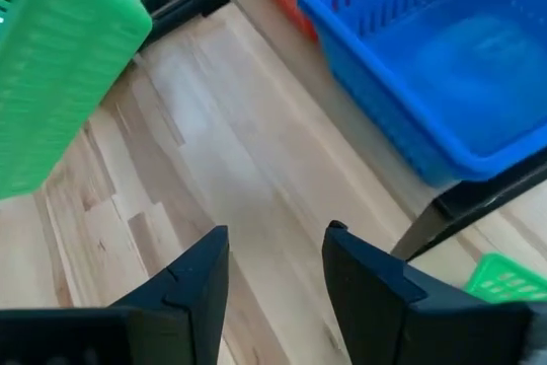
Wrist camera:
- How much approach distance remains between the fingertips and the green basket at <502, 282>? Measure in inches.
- 4.0 in.
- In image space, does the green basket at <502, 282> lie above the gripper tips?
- No.
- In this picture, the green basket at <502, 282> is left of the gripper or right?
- Right.
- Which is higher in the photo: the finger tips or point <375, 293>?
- The finger tips.
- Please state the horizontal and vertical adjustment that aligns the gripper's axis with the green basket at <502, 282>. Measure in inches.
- Right 6.9 in; down 3.8 in.
